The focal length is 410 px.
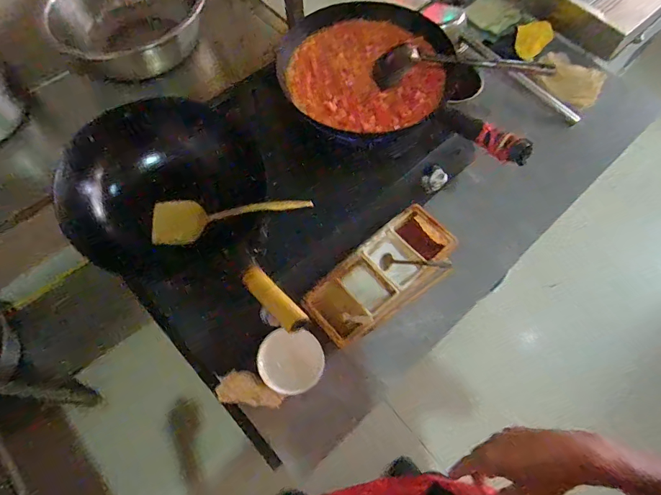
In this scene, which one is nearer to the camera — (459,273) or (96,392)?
(459,273)

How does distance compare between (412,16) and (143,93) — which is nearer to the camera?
(412,16)

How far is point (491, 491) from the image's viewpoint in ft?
1.521

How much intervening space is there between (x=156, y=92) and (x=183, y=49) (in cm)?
12.5

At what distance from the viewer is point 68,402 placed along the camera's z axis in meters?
1.294

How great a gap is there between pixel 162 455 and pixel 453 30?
1693 mm

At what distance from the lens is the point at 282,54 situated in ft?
2.721

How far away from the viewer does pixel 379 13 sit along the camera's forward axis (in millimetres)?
879

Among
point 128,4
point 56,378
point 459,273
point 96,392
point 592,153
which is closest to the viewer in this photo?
point 459,273

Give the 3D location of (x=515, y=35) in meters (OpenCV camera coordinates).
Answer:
(0.493, -0.566, 1.096)

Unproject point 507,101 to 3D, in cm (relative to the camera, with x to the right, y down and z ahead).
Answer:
(46.0, -37.8, 106.4)

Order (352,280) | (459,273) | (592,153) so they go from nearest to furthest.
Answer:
1. (352,280)
2. (459,273)
3. (592,153)

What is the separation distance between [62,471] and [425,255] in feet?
3.866

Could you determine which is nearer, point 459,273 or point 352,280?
point 352,280

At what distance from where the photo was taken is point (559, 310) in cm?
87.5

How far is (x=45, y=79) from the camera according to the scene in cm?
92.2

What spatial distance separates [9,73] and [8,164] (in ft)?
0.640

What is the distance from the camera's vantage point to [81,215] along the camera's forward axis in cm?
65.3

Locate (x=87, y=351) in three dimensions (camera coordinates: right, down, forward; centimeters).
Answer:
(-78.0, 33.4, 131.8)

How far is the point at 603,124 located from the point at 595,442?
2.876ft

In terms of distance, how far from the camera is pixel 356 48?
0.832m

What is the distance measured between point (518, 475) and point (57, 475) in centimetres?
126.2

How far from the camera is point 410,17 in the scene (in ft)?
2.812
